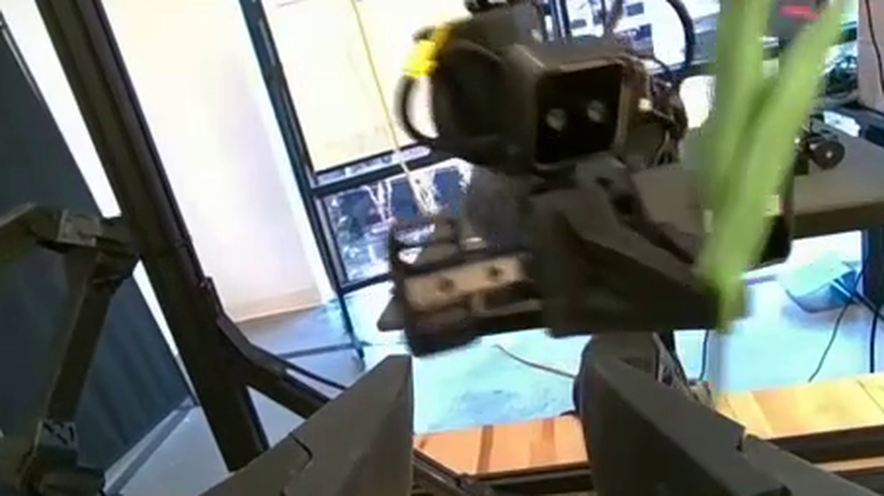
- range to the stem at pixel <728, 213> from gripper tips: 101mm
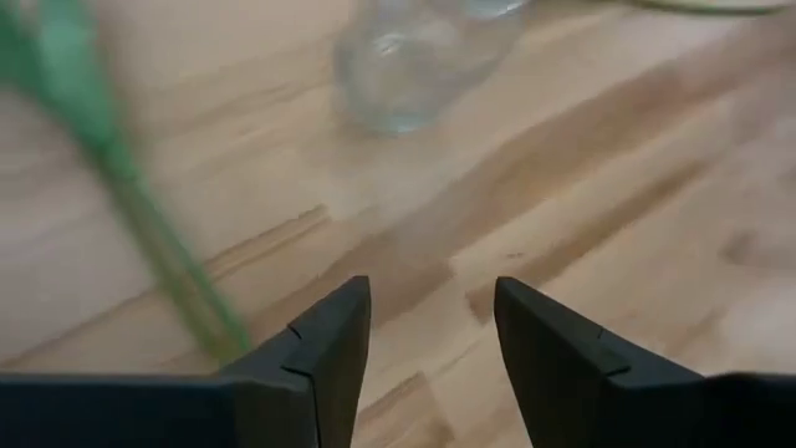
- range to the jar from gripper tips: 171mm
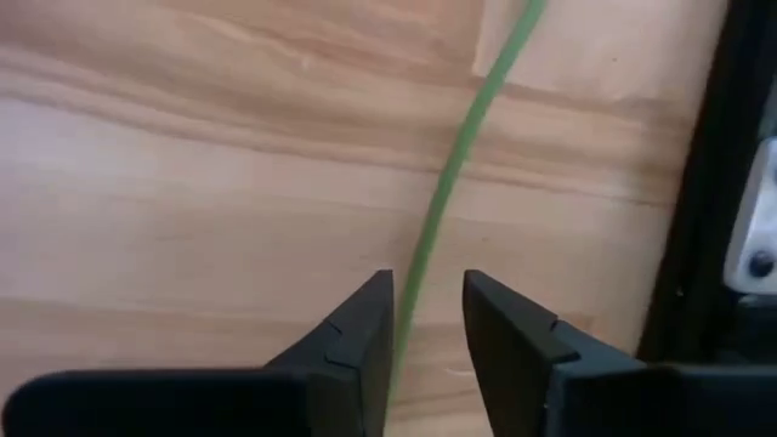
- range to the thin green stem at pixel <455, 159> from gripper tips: 45mm
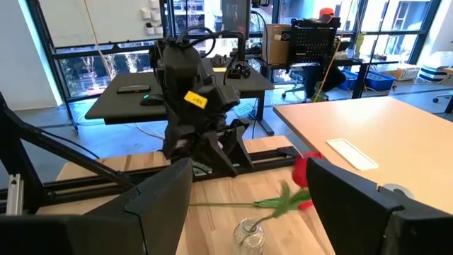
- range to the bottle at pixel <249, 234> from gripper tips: 352mm
